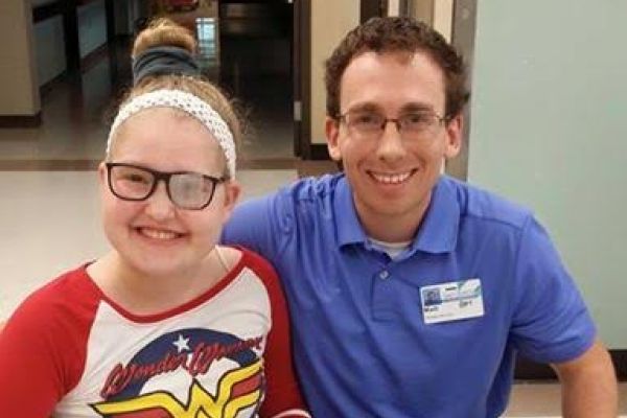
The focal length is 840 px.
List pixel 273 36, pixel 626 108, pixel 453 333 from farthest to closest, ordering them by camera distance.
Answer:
pixel 273 36 > pixel 626 108 > pixel 453 333

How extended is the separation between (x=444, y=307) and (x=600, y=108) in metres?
1.63

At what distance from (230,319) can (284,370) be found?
16 cm

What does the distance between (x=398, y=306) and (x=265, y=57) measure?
34.0ft

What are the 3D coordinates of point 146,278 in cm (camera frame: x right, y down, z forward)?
(-24, 10, 118)

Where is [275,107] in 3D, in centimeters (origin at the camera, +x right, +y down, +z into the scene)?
(-37, -99, 817)

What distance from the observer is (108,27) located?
12297 millimetres

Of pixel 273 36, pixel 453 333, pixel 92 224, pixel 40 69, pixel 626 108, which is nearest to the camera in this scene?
pixel 453 333

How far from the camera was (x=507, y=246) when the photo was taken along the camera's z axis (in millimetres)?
1332

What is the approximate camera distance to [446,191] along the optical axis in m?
1.39

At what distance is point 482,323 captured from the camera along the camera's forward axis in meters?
1.34

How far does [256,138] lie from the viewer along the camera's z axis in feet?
22.1

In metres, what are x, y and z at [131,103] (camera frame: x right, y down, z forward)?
(-0.26, -0.15, 1.18)

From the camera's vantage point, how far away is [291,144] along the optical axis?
6.48m

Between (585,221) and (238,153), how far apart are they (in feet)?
6.08

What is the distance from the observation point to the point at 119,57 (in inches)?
443

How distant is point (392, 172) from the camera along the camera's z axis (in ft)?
4.11

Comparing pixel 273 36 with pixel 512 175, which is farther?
pixel 273 36

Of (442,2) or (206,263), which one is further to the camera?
(442,2)

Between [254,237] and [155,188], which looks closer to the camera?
[155,188]

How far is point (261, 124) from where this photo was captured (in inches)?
288

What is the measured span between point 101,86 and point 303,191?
26.8 feet

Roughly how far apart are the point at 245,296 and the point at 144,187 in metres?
0.24
